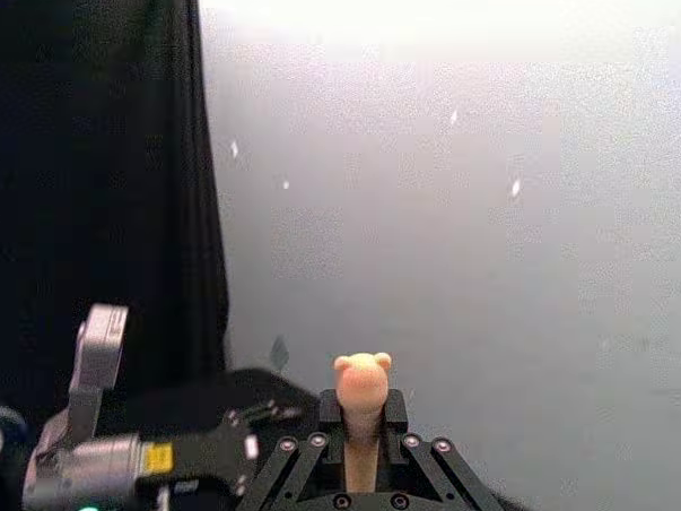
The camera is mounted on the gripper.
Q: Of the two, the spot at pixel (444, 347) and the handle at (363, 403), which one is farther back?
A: the spot at pixel (444, 347)
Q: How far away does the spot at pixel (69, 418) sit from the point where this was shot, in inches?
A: 12.0 inches
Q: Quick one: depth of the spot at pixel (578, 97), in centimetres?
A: 41.7 centimetres
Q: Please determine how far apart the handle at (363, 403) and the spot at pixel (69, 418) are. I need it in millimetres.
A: 266 millimetres
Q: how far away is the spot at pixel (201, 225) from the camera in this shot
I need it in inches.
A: 38.5 inches
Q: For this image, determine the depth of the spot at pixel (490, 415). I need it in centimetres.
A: 52.7 centimetres
